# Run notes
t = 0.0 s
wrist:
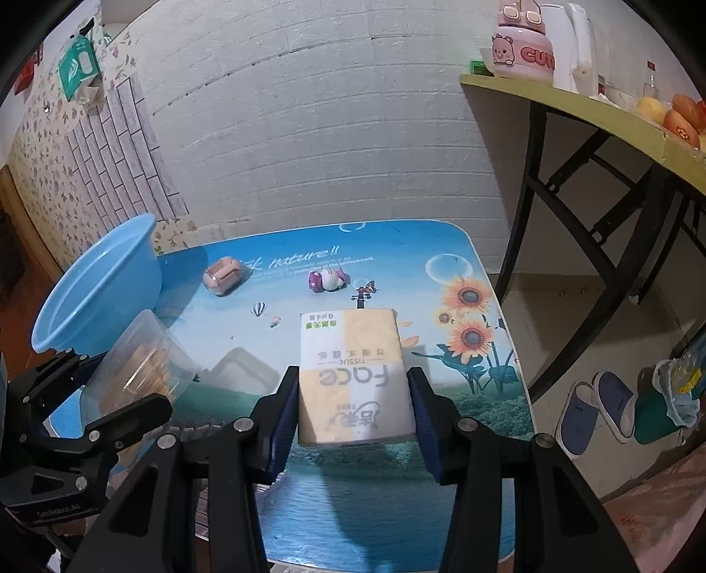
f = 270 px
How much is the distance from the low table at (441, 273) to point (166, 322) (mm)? ~313 mm
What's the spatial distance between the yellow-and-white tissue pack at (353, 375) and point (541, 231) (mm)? ~931 mm
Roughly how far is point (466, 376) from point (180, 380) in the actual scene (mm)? ~189 mm
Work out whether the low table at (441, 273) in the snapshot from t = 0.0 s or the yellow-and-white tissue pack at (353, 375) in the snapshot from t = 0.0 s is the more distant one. the low table
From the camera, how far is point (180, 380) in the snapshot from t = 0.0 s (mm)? ~128 mm
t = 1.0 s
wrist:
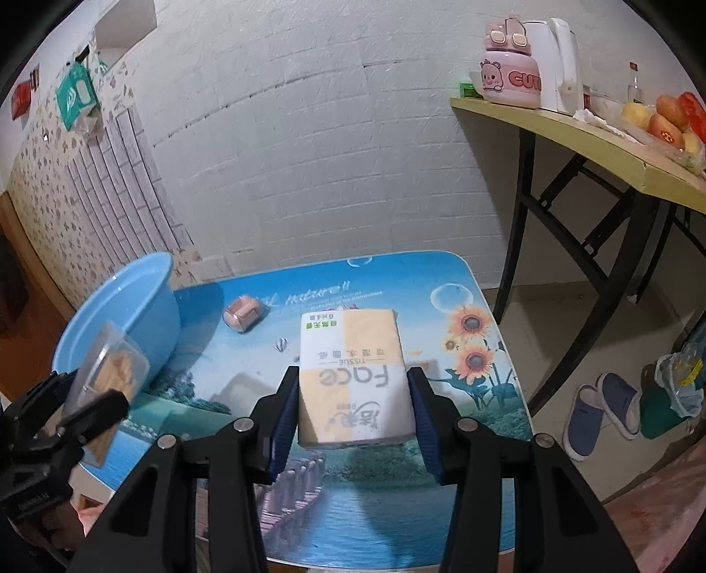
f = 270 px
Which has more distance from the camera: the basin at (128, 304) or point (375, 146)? point (375, 146)
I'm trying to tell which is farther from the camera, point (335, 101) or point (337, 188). point (337, 188)
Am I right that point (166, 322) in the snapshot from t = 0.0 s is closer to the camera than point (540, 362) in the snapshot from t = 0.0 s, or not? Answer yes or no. yes
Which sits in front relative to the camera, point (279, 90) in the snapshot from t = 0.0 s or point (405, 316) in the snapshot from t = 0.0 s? point (405, 316) in the snapshot from t = 0.0 s
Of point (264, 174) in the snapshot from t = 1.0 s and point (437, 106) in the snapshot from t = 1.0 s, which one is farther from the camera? point (264, 174) in the snapshot from t = 1.0 s
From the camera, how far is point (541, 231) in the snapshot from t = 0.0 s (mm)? ~733 mm
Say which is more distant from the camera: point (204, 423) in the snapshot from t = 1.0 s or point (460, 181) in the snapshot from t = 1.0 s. point (460, 181) in the snapshot from t = 1.0 s
